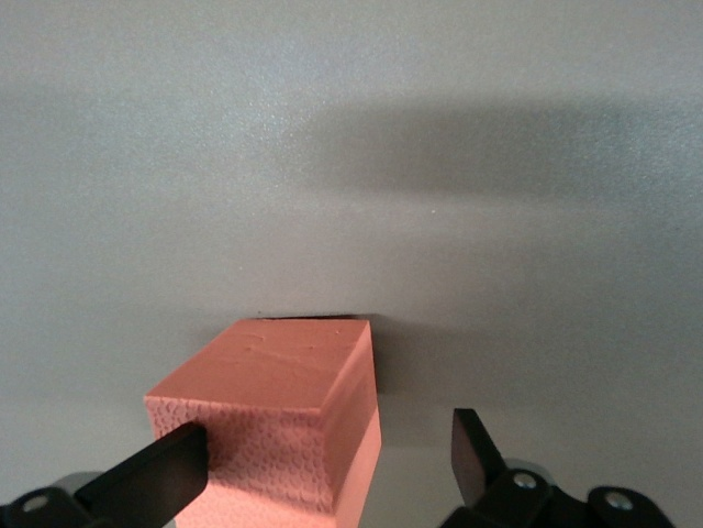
(1) Is the surface at 461,56 or the surface at 60,162 the nearer one?
Solution: the surface at 461,56
(2) Depth reading at the surface at 556,495?
Solution: 10.3cm
(3) Say the depth of the surface at 315,332.
Solution: 17.2cm
